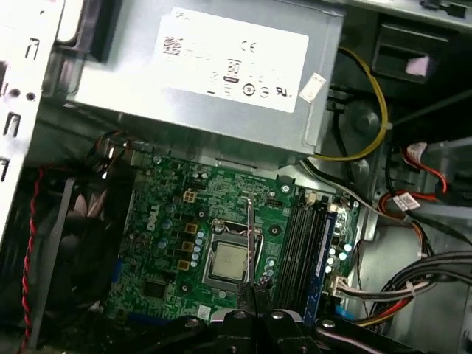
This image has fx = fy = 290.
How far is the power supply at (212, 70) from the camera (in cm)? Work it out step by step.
Real size ≈ 11.7 cm
Edges: (110, 52), (327, 91)
Apparent size = √((327 − 110)² + (91 − 52)²) = 220 px
Depth = focal length × real size / apparent size = 290 × 11.7 / 220 = 15.4 cm
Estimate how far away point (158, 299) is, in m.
0.291
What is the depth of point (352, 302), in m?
0.298
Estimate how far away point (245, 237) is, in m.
0.289
